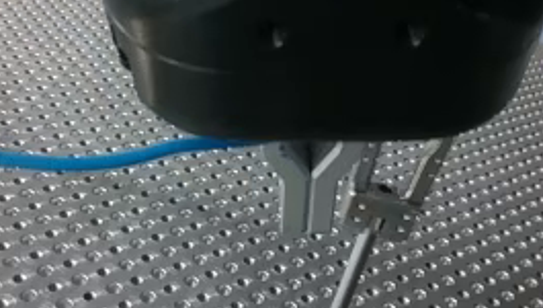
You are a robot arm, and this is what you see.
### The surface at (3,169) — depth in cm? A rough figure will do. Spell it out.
forty-two centimetres

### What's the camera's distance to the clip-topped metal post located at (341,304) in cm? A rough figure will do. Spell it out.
thirty centimetres

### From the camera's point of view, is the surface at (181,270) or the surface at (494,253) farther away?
the surface at (494,253)

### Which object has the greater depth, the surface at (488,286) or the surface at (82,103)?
the surface at (82,103)

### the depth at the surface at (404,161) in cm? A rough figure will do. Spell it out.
fifty-three centimetres

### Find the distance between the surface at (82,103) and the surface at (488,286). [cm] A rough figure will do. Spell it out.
thirty-four centimetres

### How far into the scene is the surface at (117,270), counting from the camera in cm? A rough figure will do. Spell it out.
thirty-six centimetres

